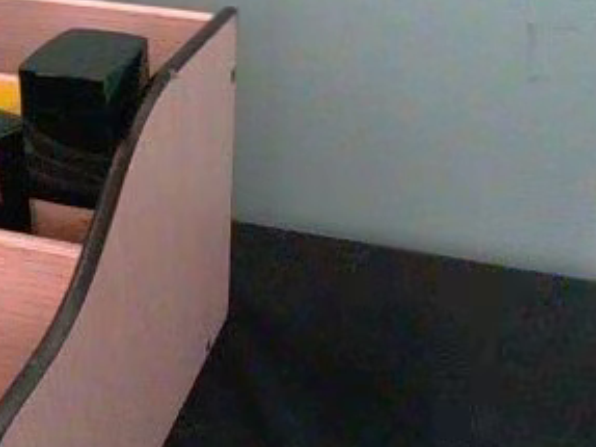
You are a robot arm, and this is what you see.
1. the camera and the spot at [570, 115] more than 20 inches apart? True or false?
false
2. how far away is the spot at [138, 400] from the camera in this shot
26.0 centimeters
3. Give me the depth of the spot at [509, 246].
42.9 centimeters
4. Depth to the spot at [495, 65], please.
38.6 centimeters
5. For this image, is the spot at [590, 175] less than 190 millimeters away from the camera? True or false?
false
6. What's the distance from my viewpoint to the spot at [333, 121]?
41.5 centimeters
